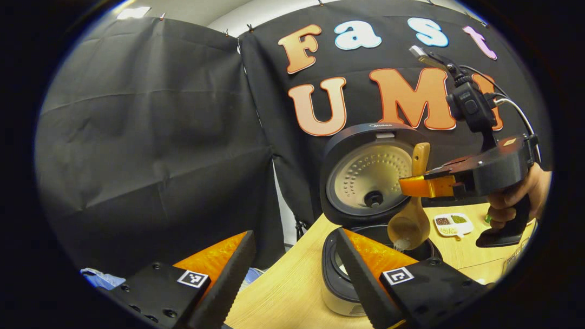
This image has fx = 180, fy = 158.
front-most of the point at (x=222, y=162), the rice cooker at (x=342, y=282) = rice cooker at (x=342, y=282)
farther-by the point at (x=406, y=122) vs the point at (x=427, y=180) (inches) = 17
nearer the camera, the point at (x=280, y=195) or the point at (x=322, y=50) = point at (x=322, y=50)
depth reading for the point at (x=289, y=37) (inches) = 29
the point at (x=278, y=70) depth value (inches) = 34
